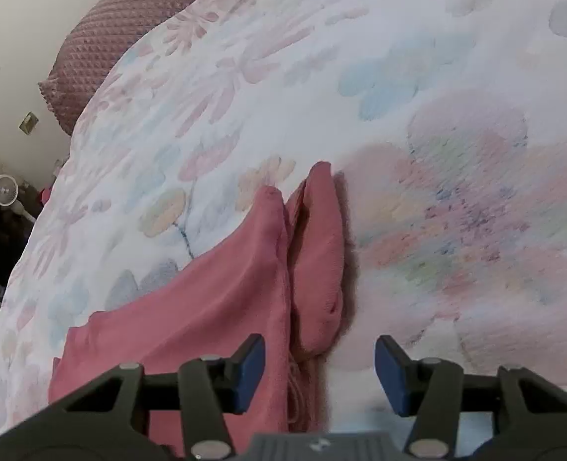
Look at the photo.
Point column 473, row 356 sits 17.8 cm from the camera.
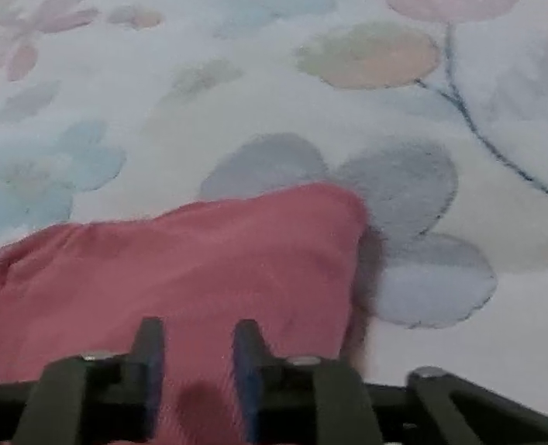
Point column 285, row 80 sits 42.4 cm from the camera.
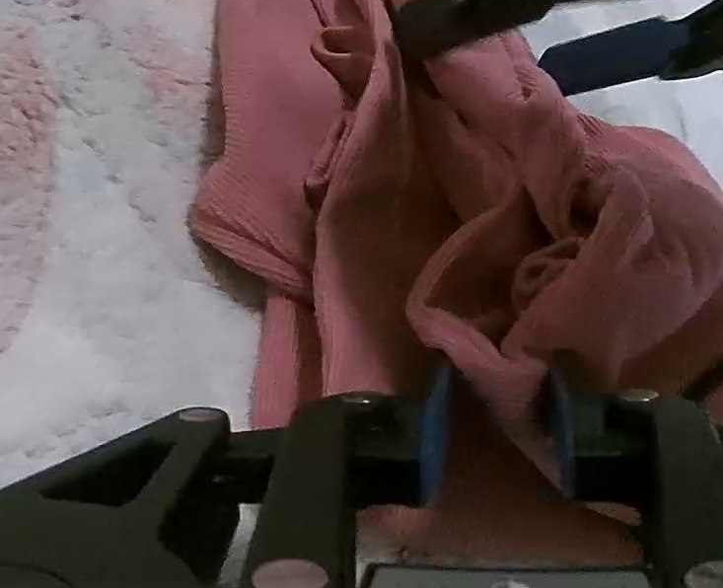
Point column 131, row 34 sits 21.5 cm from the camera.
